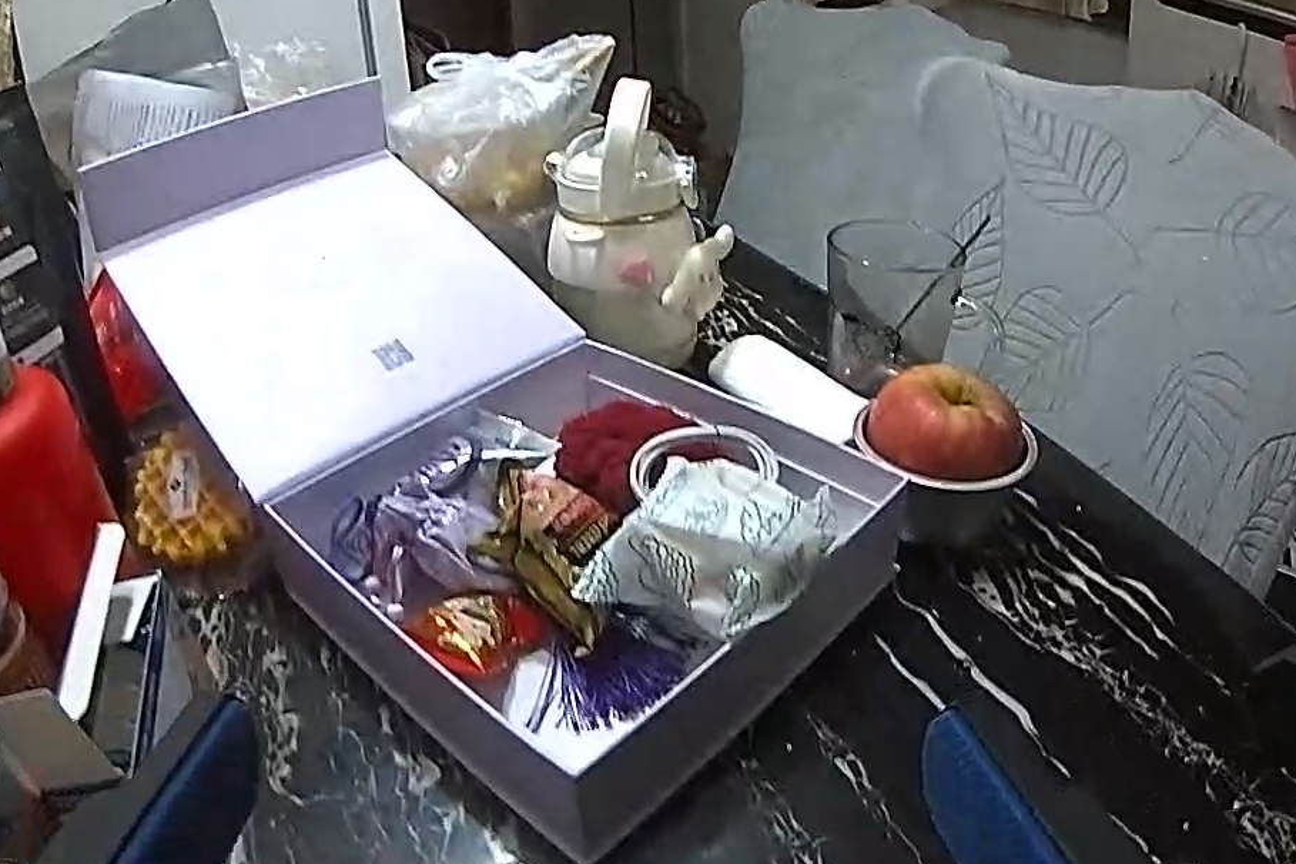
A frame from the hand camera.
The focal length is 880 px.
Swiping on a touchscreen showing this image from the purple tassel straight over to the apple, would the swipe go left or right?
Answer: right
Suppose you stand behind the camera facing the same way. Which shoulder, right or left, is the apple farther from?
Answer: left
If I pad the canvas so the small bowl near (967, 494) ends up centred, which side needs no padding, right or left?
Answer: left
